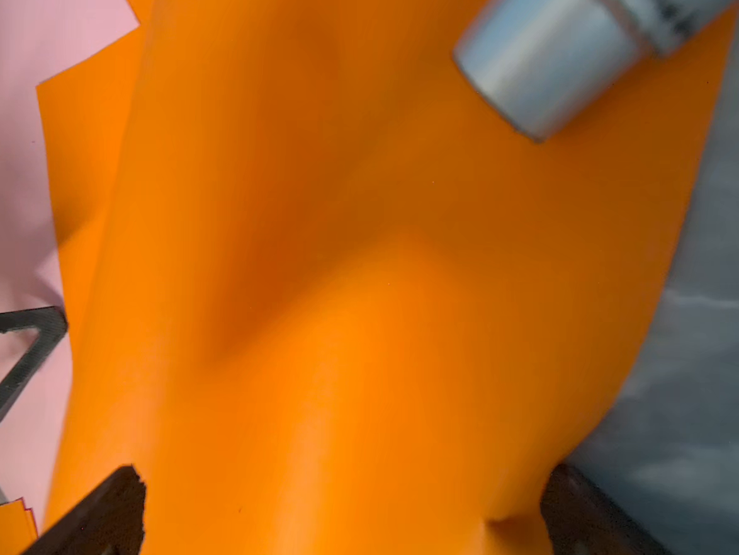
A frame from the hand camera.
Input: The pink sheet @ (40, 18) — left of the gripper or not? Write 1 for yes and 0 for no.
Output: 1
Input: Forward distance along the tool axis, fingertips to the pink sheet @ (40, 18)? [inches] Roughly is fine. Digits only.
Output: 7
Input: My camera shows the pink sheet @ (40, 18); should I move up or down in this frame to point straight at it?
Output: up
Input: Is the orange sheet @ (359, 320) on the gripper's line, within 2 inches? Write 1 for yes and 0 for no.
Output: 1
